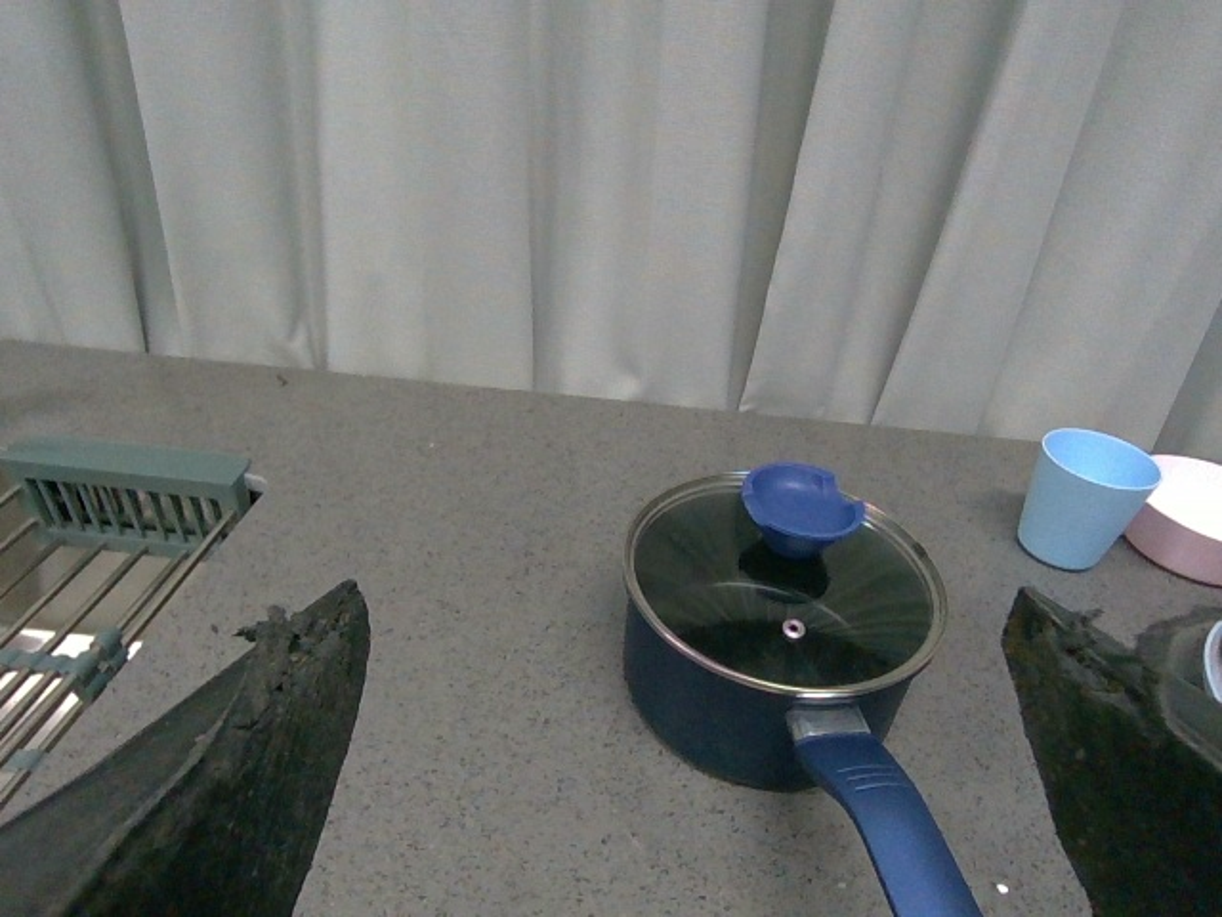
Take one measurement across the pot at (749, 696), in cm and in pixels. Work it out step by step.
Physical span: about 13.5 cm
Opposite edges: (642, 714), (906, 686)
Apparent span = sqrt((906 - 642)^2 + (714 - 686)^2) = 265 px
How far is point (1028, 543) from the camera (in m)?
0.571
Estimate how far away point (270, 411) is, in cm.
67.8
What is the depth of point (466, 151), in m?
0.614
